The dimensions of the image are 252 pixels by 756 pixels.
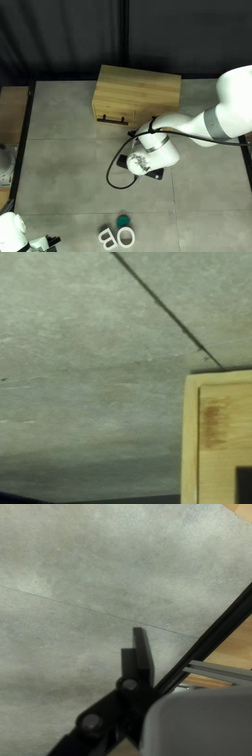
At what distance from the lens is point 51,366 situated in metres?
0.225

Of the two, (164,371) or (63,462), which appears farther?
(63,462)

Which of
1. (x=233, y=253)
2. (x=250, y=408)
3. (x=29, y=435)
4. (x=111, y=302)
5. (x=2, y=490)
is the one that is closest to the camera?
(x=233, y=253)

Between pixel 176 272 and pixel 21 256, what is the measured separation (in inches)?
1.70

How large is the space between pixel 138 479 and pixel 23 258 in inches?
12.82

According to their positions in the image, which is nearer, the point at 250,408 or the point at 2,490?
the point at 250,408

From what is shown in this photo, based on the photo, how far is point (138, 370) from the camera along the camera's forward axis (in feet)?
0.735

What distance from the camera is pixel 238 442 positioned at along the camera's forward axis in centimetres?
19.8

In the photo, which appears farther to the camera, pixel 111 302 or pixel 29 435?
pixel 29 435

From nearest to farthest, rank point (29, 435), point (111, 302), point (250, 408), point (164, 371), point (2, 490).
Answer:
point (111, 302) → point (250, 408) → point (164, 371) → point (29, 435) → point (2, 490)

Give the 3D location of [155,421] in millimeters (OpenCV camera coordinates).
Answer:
(17, 25, 293)

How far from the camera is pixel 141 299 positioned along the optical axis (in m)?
0.168

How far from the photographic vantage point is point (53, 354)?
21.4 cm

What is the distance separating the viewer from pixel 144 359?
0.687 ft

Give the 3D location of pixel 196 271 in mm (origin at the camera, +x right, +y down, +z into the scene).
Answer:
(21, -31, 153)

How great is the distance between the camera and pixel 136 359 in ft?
0.689

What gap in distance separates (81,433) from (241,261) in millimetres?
194

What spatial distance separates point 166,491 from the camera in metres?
0.504

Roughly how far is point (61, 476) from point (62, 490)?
7.3cm

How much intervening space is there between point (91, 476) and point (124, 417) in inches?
6.84

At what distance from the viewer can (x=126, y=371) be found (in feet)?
0.738

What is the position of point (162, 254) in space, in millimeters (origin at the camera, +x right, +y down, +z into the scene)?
(11, -34, 148)
